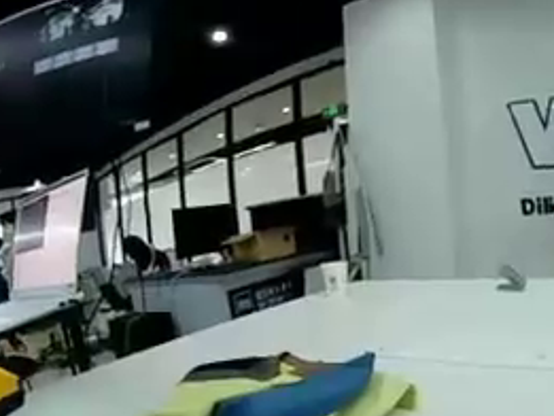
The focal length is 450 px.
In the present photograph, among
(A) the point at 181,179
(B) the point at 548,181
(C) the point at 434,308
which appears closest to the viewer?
(C) the point at 434,308

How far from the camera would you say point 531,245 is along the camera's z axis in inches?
96.81

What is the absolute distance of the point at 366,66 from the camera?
302.2 centimetres

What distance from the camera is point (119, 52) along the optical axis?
2.888ft

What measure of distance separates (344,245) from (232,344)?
2150 millimetres

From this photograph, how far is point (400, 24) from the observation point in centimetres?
283.8

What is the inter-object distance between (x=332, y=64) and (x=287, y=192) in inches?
51.66

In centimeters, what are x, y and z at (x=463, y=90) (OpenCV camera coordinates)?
(118.4, -83.4, 277.2)

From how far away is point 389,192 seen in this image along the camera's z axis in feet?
9.453

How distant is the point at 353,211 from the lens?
2844 mm

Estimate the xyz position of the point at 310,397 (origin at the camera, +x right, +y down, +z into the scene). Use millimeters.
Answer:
(24, 164, 368)

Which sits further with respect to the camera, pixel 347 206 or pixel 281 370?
pixel 347 206

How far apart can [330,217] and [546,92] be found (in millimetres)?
1625

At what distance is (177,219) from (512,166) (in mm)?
2335

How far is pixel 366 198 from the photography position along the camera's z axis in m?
2.900

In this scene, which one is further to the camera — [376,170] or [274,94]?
[274,94]

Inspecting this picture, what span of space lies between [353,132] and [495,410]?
2845mm

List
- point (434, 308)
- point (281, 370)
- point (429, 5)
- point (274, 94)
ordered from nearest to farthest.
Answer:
point (281, 370) < point (434, 308) < point (429, 5) < point (274, 94)

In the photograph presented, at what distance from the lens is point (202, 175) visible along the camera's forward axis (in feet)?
17.966

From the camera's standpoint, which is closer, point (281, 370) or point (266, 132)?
point (281, 370)

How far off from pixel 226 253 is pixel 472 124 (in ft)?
5.804

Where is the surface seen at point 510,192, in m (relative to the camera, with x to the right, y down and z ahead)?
(1.446, -0.138, 2.556)

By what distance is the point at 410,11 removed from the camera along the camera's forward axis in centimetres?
278.4
